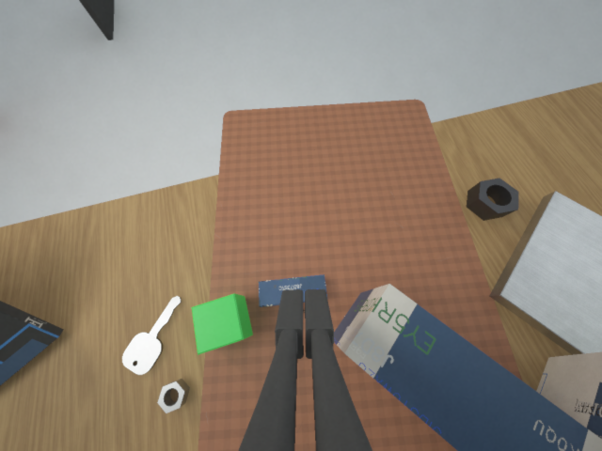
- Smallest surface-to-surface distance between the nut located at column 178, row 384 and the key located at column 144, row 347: 1.8 cm
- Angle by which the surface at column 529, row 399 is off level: 0 degrees
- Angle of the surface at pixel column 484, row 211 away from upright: 0 degrees
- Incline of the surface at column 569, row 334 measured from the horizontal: 1 degree
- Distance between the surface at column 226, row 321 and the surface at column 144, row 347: 7.7 cm
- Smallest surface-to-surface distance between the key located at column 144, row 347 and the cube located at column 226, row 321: 2.3 cm
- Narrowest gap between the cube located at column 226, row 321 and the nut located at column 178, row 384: 2.9 cm
